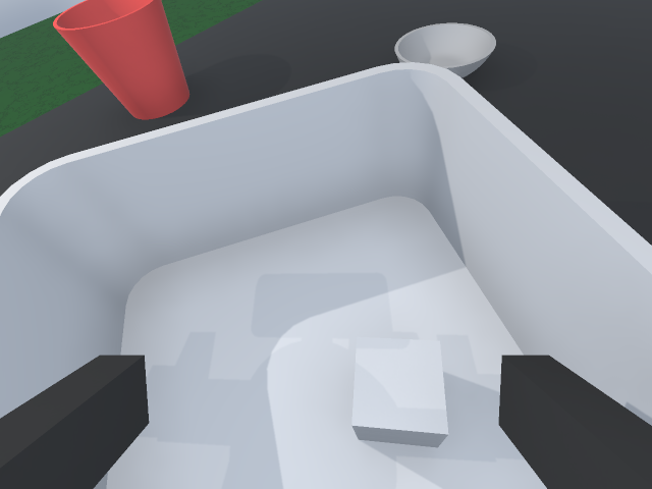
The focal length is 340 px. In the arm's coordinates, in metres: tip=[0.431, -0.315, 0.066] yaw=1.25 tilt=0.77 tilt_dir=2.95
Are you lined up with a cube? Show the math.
Cube: at (399, 392)
Spot straight below the gripper: (341, 422)
Gap right in the image: about 0.024 m
Gap up in the image: about 0.004 m
Image right, in the arm's axes = (cos(yaw), sin(yaw)) = (cos(1.25), sin(1.25)) = (0.315, 0.949)
Image up, in the arm's axes = (-sin(yaw), cos(yaw)) = (-0.949, 0.315)
Move = gap right * image right + gap up * image up = 0.024 * (0.315, 0.949) + 0.004 * (-0.949, 0.315) = (0.004, 0.024) m
Goal = tip + move = (0.431, -0.315) + (0.004, 0.024) = (0.435, -0.291) m
Length of the move = sqrt(0.004^2 + 0.024^2) = 0.024 m
Lined up (within 0.02 m)? 0.024 >= 0.02, so no
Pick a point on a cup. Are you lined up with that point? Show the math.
Cup: at (128, 52)
Spot straight below the gripper: (341, 422)
Gap right in the image: about -0.162 m
Gap up in the image: about 0.263 m
Image right, in the arm's axes = (cos(yaw), sin(yaw)) = (cos(1.25), sin(1.25)) = (0.315, 0.949)
Image up, in the arm's axes = (-sin(yaw), cos(yaw)) = (-0.949, 0.315)
Move = gap right * image right + gap up * image up = -0.162 * (0.315, 0.949) + 0.263 * (-0.949, 0.315) = (-0.301, -0.071) m
Goal = tip + move = (0.431, -0.315) + (-0.301, -0.071) = (0.130, -0.386) m
Length of the move = sqrt((-0.301)^2 + (-0.071)^2) = 0.309 m
Lined up (within 0.02 m)? 0.309 >= 0.02, so no
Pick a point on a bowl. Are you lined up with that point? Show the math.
Bowl: at (447, 47)
Spot straight below the gripper: (341, 422)
Gap right in the image: about 0.104 m
Gap up in the image: about 0.309 m
Image right, in the arm's axes = (cos(yaw), sin(yaw)) = (cos(1.25), sin(1.25)) = (0.315, 0.949)
Image up, in the arm's axes = (-sin(yaw), cos(yaw)) = (-0.949, 0.315)
Move = gap right * image right + gap up * image up = 0.104 * (0.315, 0.949) + 0.309 * (-0.949, 0.315) = (-0.260, 0.196) m
Goal = tip + move = (0.431, -0.315) + (-0.260, 0.196) = (0.171, -0.119) m
Length of the move = sqrt((-0.260)^2 + 0.196^2) = 0.326 m
Lined up (within 0.02 m)? 0.326 >= 0.02, so no
